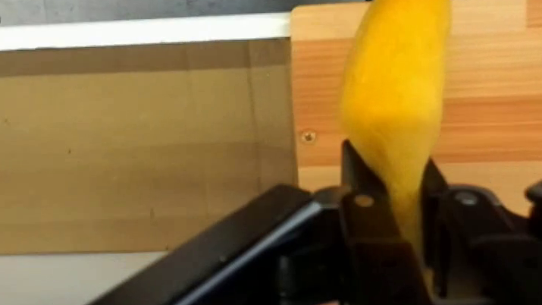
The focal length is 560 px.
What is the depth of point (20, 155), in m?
0.393
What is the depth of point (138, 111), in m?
0.379
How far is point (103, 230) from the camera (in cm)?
40.0
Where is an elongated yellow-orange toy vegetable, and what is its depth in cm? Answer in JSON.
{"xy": [391, 109], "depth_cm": 15.2}
